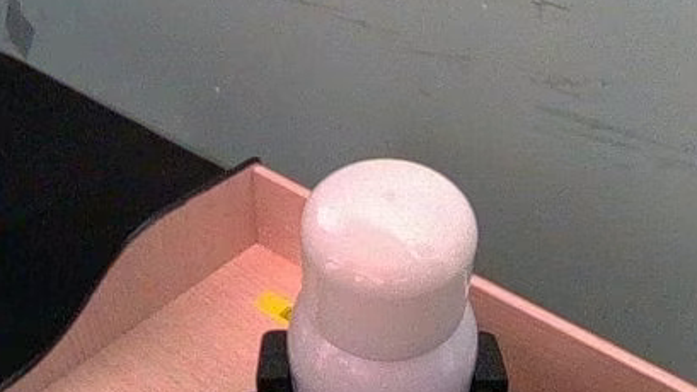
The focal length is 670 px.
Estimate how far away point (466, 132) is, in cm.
42.3
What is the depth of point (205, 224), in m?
0.35
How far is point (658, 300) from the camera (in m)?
0.39
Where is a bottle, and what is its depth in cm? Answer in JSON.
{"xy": [380, 329], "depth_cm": 12.3}
